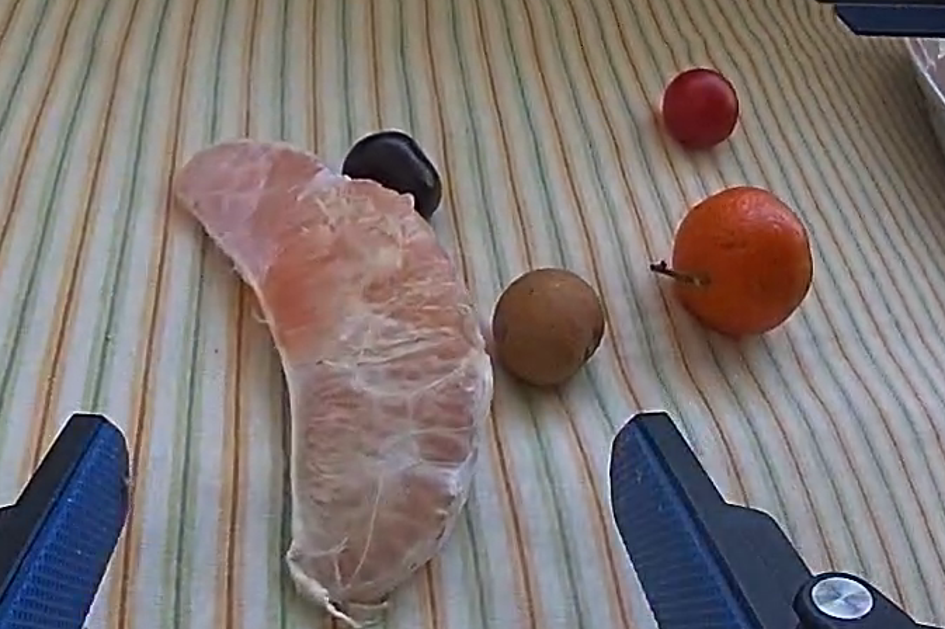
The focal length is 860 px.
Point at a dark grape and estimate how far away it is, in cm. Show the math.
Position in the image: (396, 169)
Edges: (355, 143), (442, 191)
Span in the image = √((442 − 355)² + (191 − 143)²) = 99 px
Physical span ≈ 2.4 cm
Distance = focal length × physical span / span in the image = 860 × 2.4 / 99 = 20.8 cm
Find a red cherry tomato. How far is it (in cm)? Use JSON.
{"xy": [698, 108], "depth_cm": 25.2}
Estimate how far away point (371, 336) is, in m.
0.158
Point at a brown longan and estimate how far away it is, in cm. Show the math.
Position in the image: (548, 326)
Edges: (502, 291), (587, 361)
Span in the image = √((587 − 502)² + (361 − 291)²) = 110 px
Physical span ≈ 2.4 cm
Distance = focal length × physical span / span in the image = 860 × 2.4 / 110 = 18.8 cm
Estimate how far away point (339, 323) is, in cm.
16.0
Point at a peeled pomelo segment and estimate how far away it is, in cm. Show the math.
Position in the image: (372, 379)
Edges: (286, 386), (481, 327)
Span in the image = √((481 − 286)² + (386 − 327)²) = 204 px
Physical span ≈ 3.8 cm
Distance = focal length × physical span / span in the image = 860 × 3.8 / 204 = 16.0 cm
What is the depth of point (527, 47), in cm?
27.7
